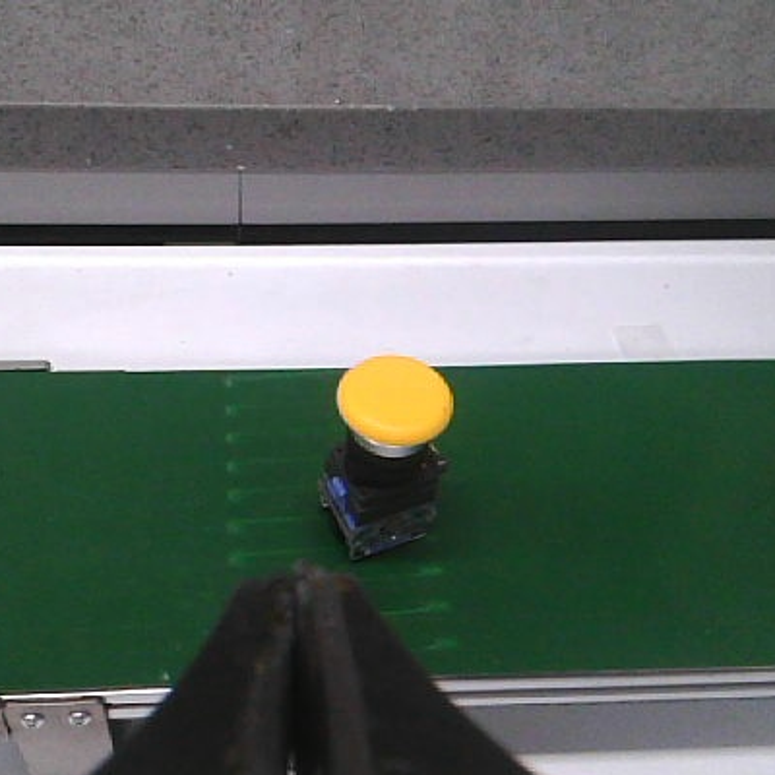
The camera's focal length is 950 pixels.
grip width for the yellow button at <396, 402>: 3.8 cm
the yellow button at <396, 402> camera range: 31.5 cm
